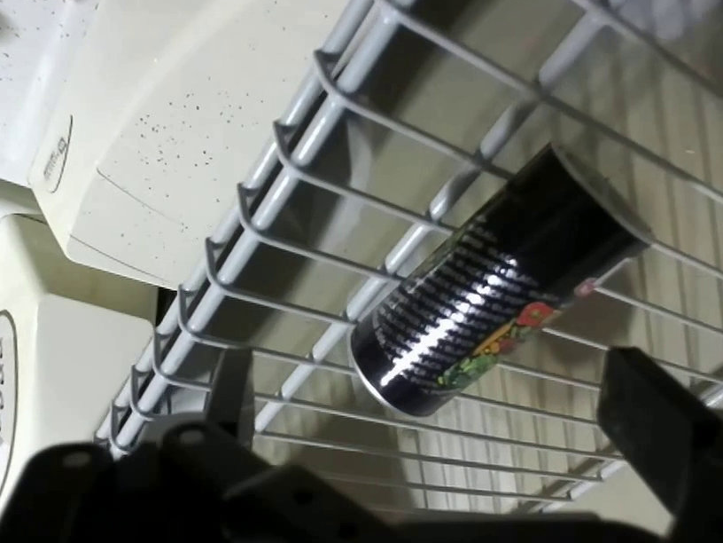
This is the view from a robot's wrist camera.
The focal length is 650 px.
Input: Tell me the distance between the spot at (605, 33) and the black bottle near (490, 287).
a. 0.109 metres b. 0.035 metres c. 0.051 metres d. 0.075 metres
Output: d
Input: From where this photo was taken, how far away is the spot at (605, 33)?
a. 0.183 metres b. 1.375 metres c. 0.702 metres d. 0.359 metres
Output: a
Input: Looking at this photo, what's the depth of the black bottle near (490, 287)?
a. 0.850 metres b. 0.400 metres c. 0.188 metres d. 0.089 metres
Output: c
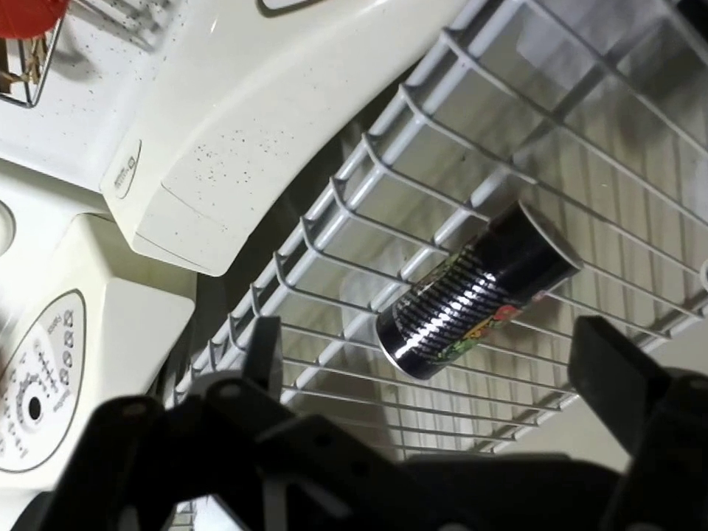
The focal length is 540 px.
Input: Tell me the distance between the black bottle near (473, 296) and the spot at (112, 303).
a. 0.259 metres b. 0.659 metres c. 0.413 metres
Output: c
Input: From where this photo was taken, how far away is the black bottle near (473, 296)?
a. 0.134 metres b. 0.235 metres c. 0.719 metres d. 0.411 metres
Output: b
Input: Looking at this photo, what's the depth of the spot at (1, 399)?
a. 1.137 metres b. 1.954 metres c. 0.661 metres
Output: c
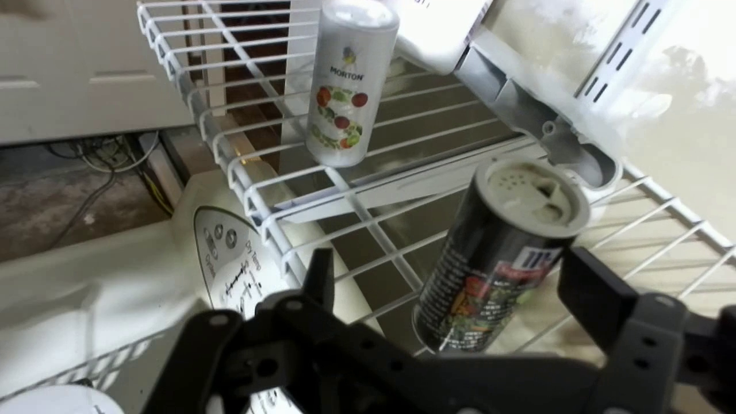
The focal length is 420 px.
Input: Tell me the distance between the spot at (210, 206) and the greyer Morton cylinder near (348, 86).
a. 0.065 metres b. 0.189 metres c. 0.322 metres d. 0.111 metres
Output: c
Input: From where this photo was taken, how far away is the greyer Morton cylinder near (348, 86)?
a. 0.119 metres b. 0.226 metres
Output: b
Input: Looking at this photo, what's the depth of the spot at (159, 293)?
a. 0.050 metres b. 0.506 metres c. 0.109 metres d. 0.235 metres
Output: b
